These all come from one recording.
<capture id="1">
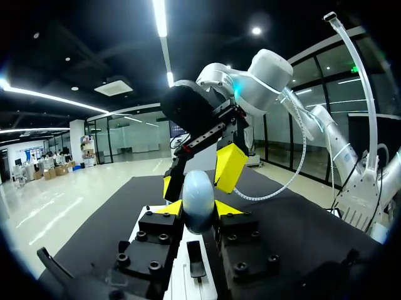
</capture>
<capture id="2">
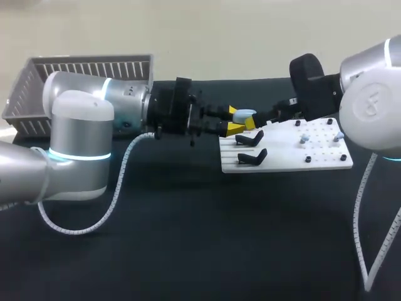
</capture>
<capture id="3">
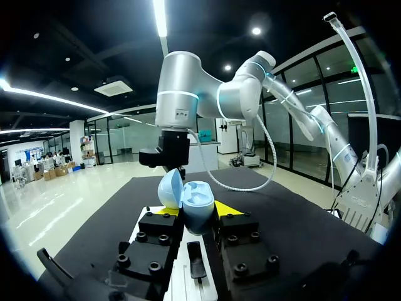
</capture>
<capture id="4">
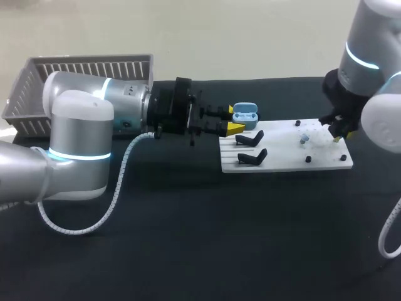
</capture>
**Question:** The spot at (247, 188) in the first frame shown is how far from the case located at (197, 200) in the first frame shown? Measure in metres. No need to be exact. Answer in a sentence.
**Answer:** The distance is about 0.4 meters.

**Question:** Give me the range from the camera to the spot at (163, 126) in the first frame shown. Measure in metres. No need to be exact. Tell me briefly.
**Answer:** Estimated at 4.9 meters.

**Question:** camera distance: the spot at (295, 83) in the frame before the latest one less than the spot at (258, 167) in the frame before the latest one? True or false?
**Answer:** true

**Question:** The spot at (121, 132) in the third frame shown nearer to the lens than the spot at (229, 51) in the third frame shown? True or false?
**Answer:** false

